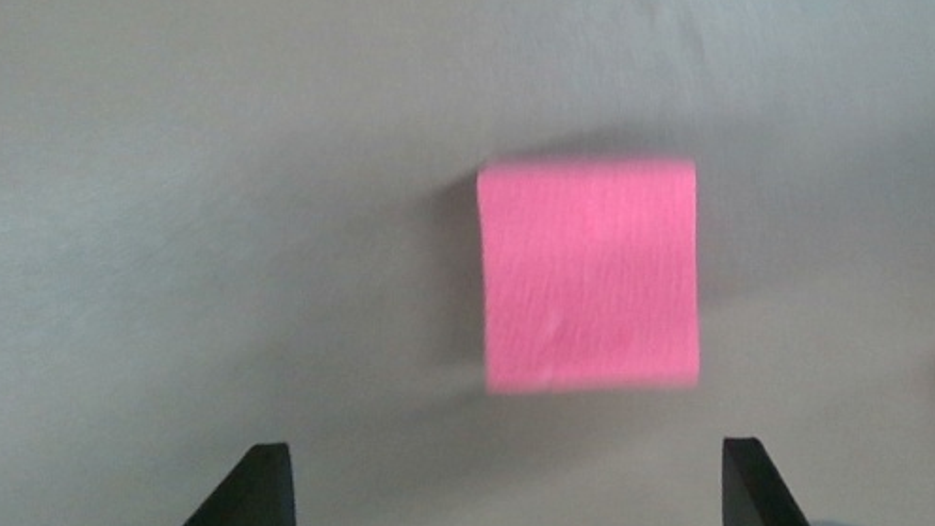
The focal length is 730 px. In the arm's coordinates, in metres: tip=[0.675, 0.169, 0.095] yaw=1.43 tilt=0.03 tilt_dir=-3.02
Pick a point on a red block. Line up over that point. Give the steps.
Red block: pixel (590, 276)
Where the gripper would land: (517, 389)
Offset right in the image ≈ 0.021 m
Offset up in the image ≈ 0.032 m
Image right, in the arm's axes = (cos(yaw), sin(yaw)) = (cos(1.43), sin(1.43)) = (0.140, 0.990)
Image up, in the arm's axes = (-sin(yaw), cos(yaw)) = (-0.990, 0.140)
Move = offset right × image right + offset up × image up = 0.021 × (0.140, 0.990) + 0.032 × (-0.990, 0.140) = (-0.029, 0.025) m
Goal = tip + move = (0.675, 0.169) + (-0.029, 0.025) = (0.646, 0.194) m
Length of the move = √((-0.029)² + 0.025²) = 0.038 m
Already lined up (within 0.02 m)? 0.038 ≥ 0.02, so no
